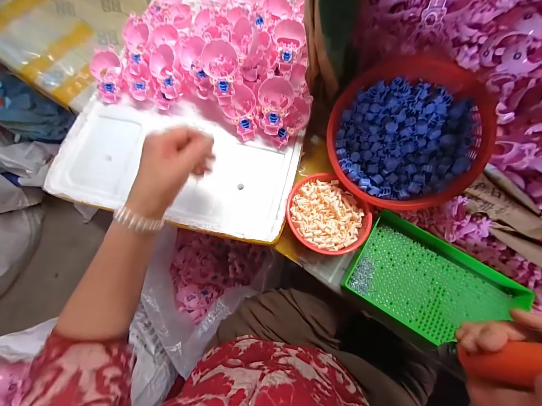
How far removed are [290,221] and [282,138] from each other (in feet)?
0.503

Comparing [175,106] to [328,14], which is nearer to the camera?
[328,14]

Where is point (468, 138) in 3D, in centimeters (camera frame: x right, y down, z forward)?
(29.3, -9.6, 33.8)

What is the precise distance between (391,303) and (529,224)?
0.788 feet

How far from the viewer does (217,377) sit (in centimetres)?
27.2

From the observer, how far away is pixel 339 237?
373 mm

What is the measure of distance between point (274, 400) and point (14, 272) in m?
1.298

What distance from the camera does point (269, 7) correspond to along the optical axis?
450 mm

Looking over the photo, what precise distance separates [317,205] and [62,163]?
1.516 ft

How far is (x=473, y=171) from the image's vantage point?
1.084 feet

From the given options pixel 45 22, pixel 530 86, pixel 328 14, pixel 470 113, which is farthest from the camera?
pixel 45 22

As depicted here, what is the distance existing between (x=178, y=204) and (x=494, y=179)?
52.5cm

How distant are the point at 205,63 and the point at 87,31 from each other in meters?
0.447

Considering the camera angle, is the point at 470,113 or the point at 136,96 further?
the point at 136,96

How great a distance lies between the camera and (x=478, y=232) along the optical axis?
37.2cm

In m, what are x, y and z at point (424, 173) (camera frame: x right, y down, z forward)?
(0.237, -0.046, 0.351)

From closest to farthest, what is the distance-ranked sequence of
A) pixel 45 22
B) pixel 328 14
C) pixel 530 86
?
1. pixel 328 14
2. pixel 530 86
3. pixel 45 22

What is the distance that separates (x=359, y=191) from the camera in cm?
37.1

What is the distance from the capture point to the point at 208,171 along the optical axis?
0.340 m

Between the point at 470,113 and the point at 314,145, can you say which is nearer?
the point at 470,113

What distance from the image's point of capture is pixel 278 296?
0.450 metres

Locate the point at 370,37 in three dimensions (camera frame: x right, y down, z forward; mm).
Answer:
(180, -299, 412)

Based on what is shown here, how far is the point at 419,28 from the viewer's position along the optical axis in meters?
0.431
